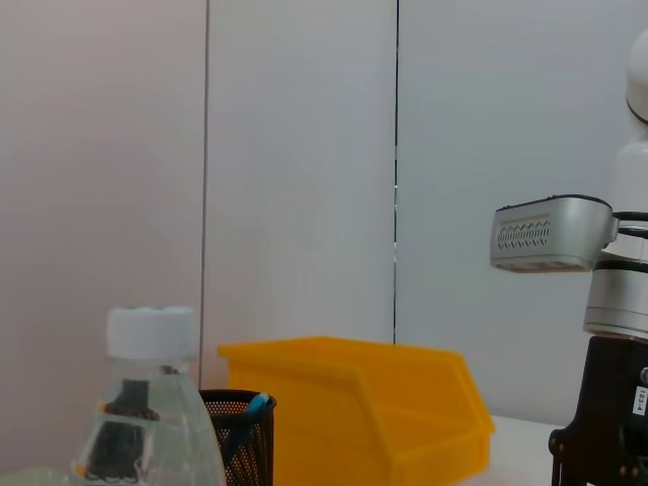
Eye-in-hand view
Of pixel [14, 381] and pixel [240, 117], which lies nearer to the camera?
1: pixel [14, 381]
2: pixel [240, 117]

1

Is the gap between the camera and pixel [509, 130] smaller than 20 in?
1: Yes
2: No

2

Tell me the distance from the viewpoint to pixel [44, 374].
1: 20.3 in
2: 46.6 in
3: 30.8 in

1

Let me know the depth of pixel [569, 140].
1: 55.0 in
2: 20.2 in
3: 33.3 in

3

